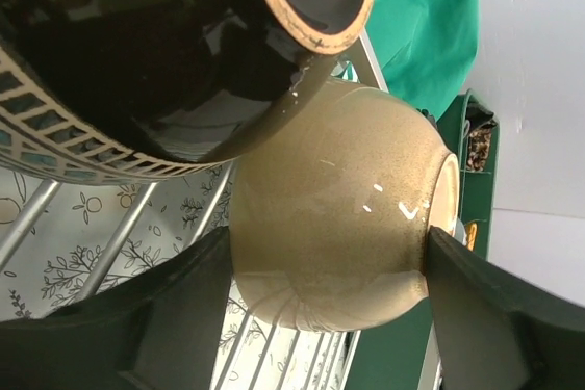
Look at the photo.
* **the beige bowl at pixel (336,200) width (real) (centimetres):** 6.2
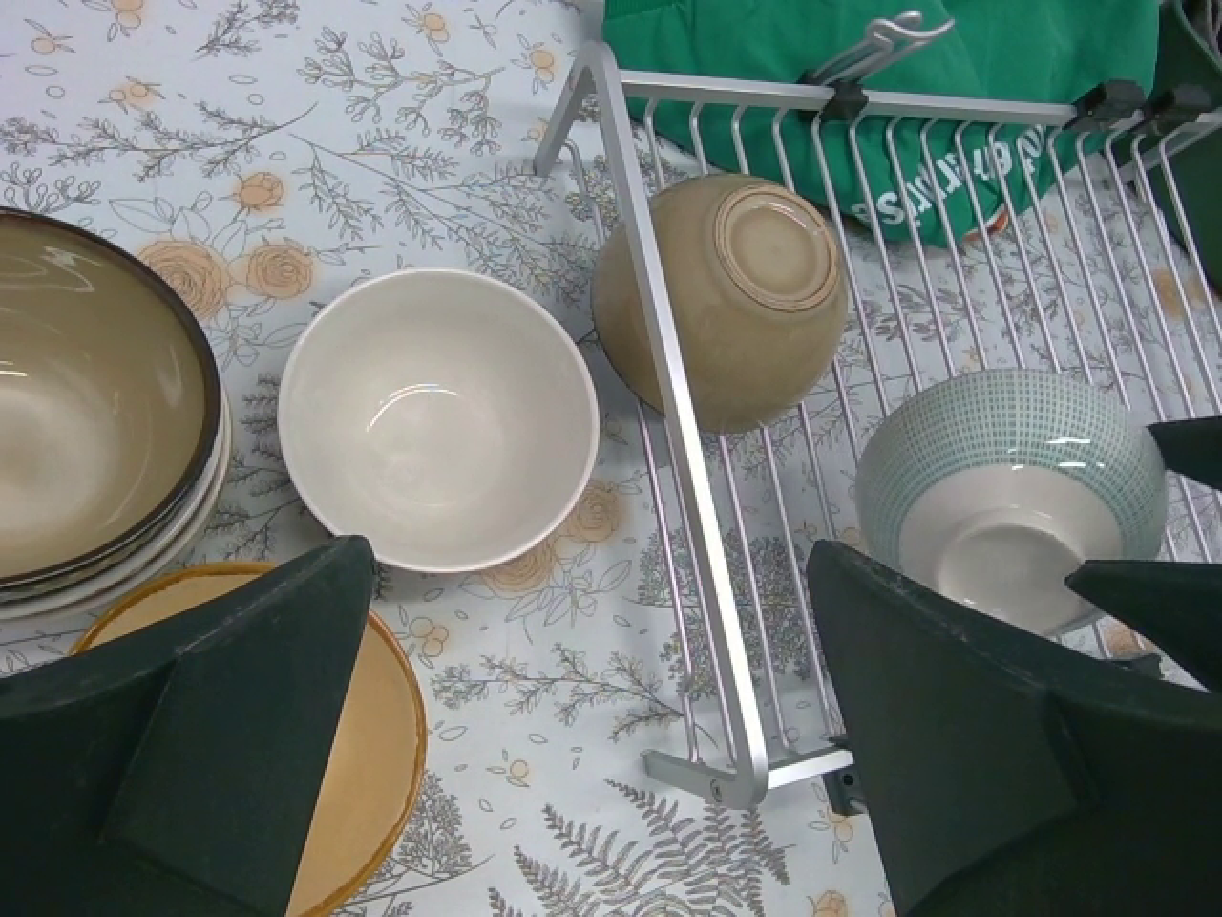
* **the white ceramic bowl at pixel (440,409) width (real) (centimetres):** 11.4
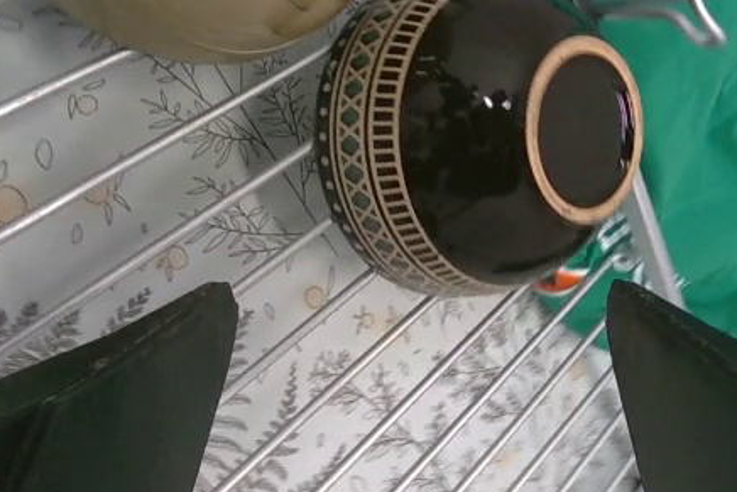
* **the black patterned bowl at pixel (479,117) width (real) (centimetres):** 9.7
